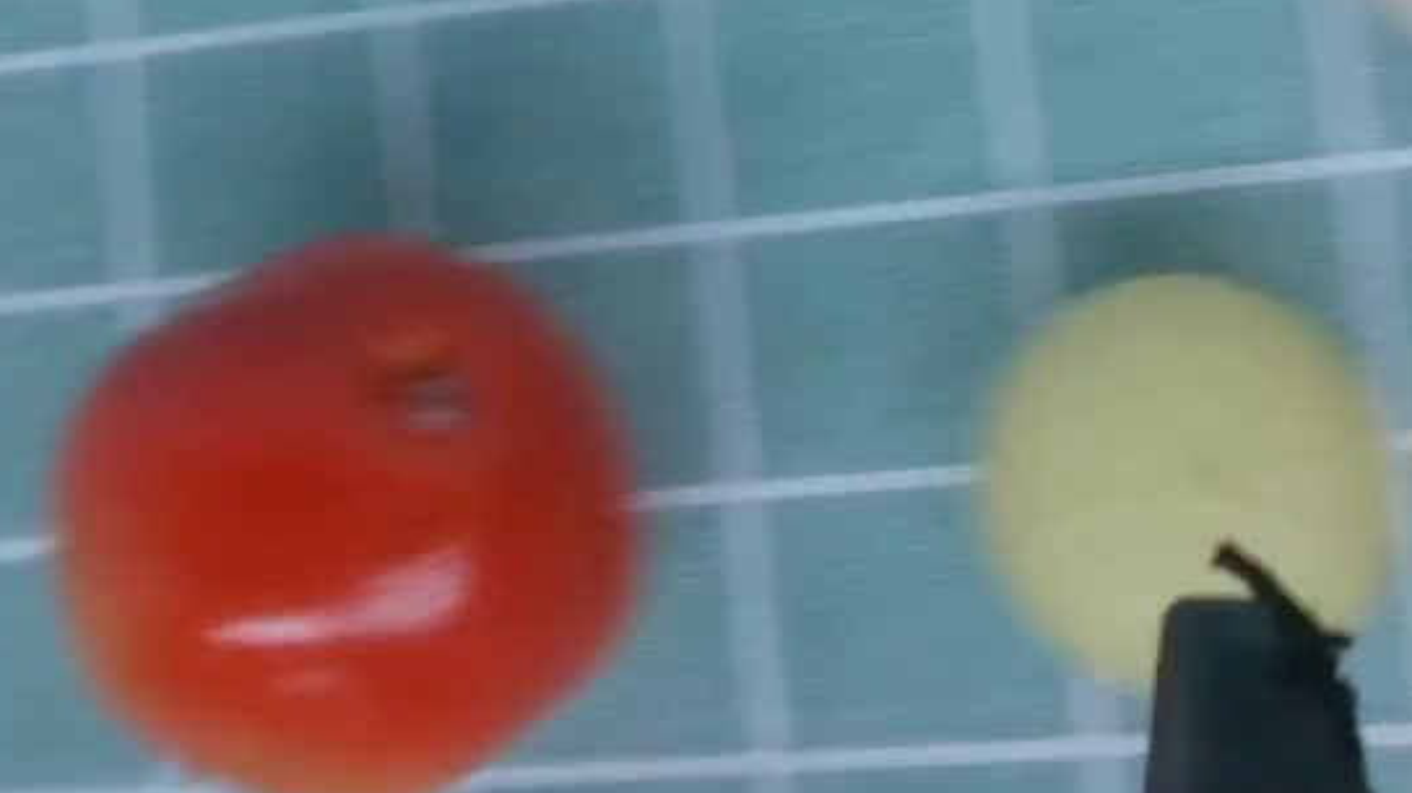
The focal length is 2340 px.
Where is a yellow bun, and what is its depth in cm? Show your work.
Position in the image: (1184, 435)
Edges: (982, 528), (1375, 418)
Apparent span = √((1375 − 982)² + (528 − 418)²) = 408 px
True span ≈ 5.4 cm
Distance = focal length × true span ÷ apparent span = 2340 × 5.4 ÷ 408 = 31.0 cm
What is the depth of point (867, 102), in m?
0.350
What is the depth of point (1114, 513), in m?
0.301
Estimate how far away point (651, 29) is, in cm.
35.9
